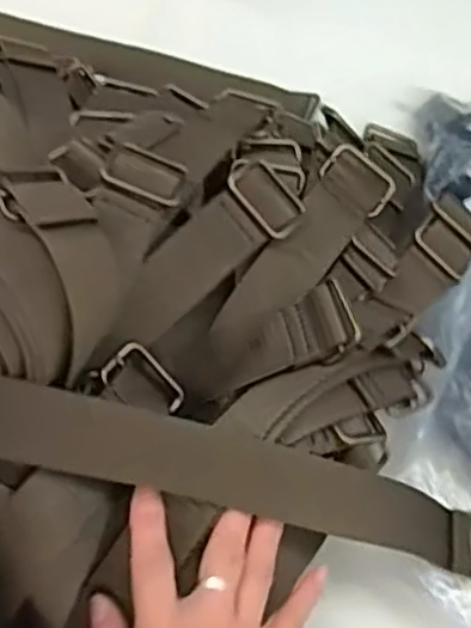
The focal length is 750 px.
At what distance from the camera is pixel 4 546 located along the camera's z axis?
0.36 meters

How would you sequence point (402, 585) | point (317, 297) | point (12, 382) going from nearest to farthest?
point (12, 382)
point (317, 297)
point (402, 585)

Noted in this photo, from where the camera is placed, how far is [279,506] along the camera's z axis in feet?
1.21

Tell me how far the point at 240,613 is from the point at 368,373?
0.429 ft

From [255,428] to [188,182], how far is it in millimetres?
135

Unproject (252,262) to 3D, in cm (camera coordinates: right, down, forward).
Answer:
(1.0, -2.8, 41.0)

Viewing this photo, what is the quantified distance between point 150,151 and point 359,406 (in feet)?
0.58

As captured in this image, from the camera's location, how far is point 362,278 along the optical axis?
43.4cm

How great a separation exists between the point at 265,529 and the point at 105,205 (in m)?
0.18

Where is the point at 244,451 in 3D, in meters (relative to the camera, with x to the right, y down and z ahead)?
(0.005, 0.066, 0.366)

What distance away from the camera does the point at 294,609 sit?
372mm

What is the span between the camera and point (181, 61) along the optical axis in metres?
0.59

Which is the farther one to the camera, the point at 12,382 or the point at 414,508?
the point at 414,508

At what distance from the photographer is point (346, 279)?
0.43 metres

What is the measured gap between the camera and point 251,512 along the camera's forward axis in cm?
36.5

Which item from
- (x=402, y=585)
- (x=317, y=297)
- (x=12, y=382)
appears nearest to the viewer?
(x=12, y=382)

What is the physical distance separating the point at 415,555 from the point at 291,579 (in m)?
0.07

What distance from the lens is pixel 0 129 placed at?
0.44 metres

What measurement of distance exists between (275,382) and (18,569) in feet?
0.49

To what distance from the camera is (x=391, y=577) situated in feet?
1.47

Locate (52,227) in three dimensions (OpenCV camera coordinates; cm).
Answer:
(-8.8, -4.2, 37.0)
